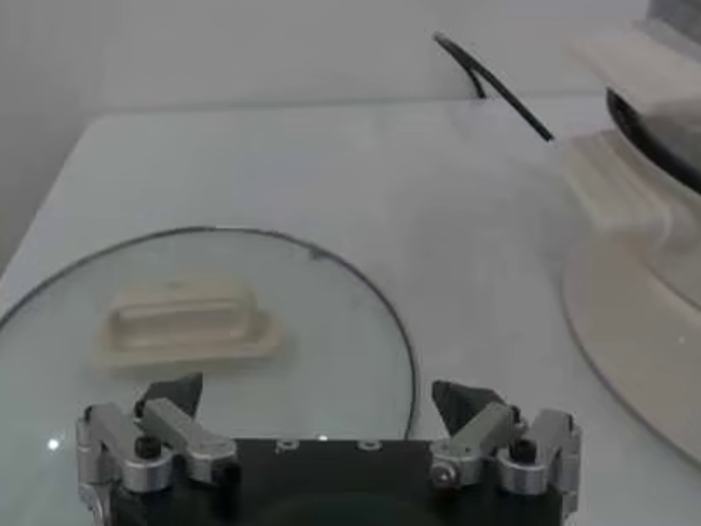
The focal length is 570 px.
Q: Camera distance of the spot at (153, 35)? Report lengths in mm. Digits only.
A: 566
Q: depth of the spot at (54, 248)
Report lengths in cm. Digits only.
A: 43
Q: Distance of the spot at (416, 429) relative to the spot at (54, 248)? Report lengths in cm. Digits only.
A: 31
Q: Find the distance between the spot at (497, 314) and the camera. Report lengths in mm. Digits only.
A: 404
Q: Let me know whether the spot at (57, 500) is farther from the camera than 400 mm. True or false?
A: false
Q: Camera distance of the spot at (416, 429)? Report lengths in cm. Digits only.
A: 33
